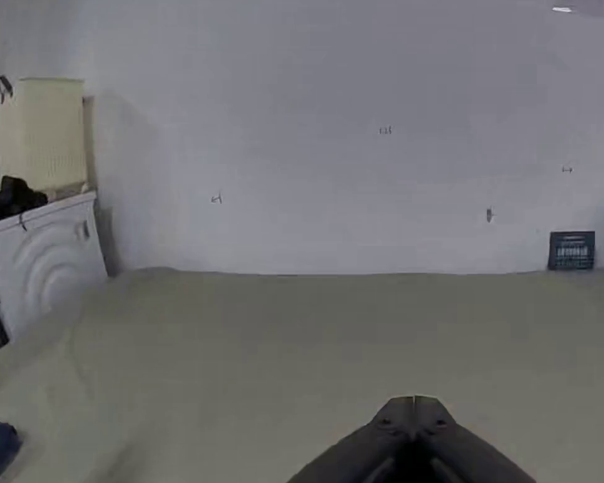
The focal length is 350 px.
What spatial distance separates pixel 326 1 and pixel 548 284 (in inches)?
46.29

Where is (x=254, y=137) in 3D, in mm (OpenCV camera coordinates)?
(-180, -361, 1235)

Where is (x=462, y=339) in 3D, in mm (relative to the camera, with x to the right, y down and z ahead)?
(330, 212, 676)

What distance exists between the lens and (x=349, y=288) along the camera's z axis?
1051mm

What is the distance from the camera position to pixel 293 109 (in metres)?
1.164

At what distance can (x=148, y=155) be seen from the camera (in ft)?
4.648

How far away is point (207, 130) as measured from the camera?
129.3 cm

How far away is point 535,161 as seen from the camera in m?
0.937

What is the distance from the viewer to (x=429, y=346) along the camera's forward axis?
67.5 cm

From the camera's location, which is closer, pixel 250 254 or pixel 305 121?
pixel 305 121

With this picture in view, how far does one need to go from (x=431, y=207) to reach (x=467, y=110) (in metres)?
0.339

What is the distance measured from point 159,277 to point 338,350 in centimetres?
88.7

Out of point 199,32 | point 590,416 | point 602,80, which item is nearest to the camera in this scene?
point 590,416

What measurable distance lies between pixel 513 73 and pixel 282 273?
3.482 feet

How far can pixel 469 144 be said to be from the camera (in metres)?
1.000

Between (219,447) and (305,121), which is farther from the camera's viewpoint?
(305,121)

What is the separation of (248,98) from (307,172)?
349 mm

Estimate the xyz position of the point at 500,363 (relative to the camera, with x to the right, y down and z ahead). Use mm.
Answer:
(360, 236, 562)

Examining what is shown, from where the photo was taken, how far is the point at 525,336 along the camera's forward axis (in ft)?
2.046

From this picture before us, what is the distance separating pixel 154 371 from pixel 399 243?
0.832 metres

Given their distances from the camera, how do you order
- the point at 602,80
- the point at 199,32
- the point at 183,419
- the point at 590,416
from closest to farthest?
the point at 590,416 → the point at 183,419 → the point at 602,80 → the point at 199,32

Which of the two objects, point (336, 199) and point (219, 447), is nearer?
point (219, 447)

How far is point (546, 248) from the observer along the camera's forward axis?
3.231ft
